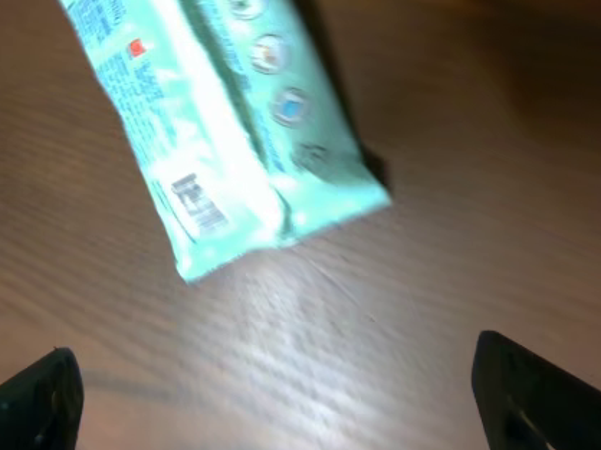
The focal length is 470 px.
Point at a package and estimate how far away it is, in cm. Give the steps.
Position in the image: (187, 23)
Endpoints: (124, 124), (308, 39)
Size in pixels = √((308 - 124)² + (124 - 39)²) = 203 px
Actual size ≈ 7.1 cm
Distance from the camera = focal length × actual size / size in pixels = 470 × 7.1 / 203 = 16.4 cm
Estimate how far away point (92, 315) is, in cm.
22.3
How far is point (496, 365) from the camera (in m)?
0.084
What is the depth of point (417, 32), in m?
0.155
